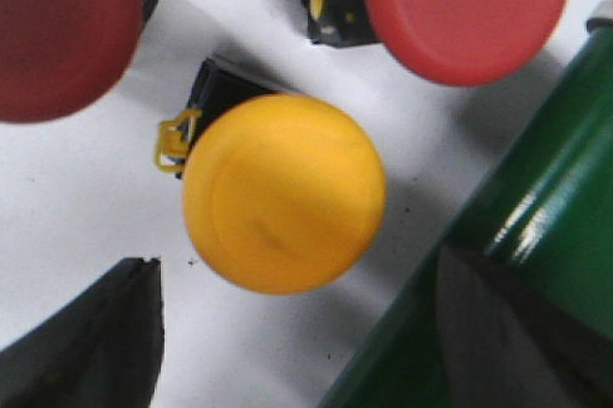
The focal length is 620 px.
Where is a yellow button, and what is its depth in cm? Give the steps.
Location: (285, 187)
Opposite edges: (184, 193), (385, 193)
Apparent span = 385 - 184 = 201 px
Actual span ~ 3.8 cm
Depth = focal length * actual span / apparent span = 620 * 3.8 / 201 = 11.7 cm
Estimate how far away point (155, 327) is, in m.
0.110
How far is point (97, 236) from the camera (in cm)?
18.4
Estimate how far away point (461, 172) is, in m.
0.201
